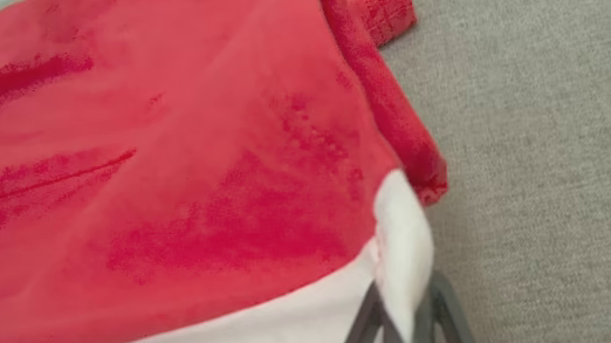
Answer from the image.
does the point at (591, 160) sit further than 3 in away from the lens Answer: yes
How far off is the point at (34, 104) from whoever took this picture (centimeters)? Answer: Depth: 29.5 cm.
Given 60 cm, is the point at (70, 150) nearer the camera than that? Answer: yes
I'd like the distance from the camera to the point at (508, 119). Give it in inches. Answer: I'd estimate 7.6 in.
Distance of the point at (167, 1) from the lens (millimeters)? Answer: Close to 300 mm.
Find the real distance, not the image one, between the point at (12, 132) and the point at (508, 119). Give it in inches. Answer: Close to 8.6 in.
